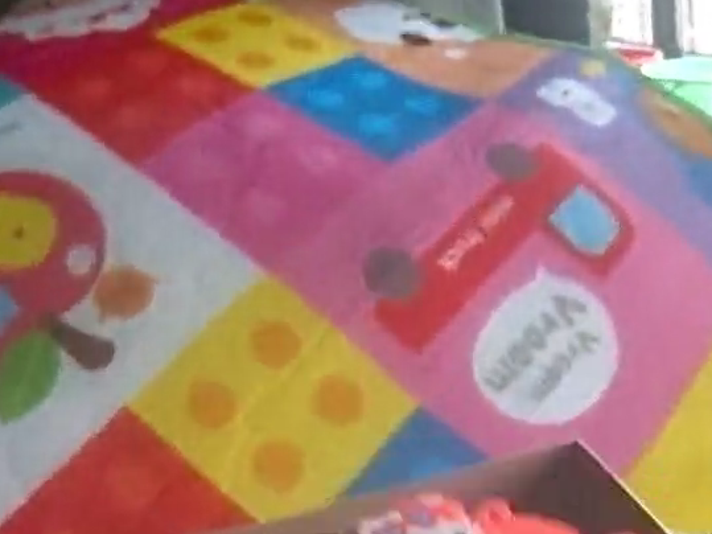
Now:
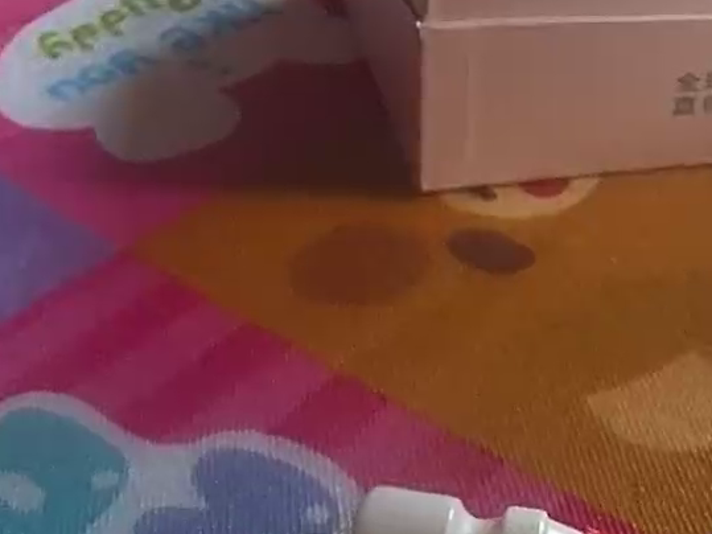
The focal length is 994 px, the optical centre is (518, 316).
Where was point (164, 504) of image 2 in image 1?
out of view
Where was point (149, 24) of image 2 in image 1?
out of view
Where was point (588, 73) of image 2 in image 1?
out of view
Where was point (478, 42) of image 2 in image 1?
out of view
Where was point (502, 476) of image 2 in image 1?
out of view
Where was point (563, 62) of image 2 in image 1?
out of view
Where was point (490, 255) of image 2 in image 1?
out of view
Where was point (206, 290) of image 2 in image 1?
out of view
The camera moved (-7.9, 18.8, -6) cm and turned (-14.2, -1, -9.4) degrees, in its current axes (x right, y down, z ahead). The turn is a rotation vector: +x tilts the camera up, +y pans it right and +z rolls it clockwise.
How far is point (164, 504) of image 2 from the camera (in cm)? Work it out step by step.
Match in image 1: out of view, so can't triangulate
Estimated depth: about 18.7 cm
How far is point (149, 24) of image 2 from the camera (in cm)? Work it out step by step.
Match in image 1: out of view, so can't triangulate
Estimated depth: about 37.9 cm
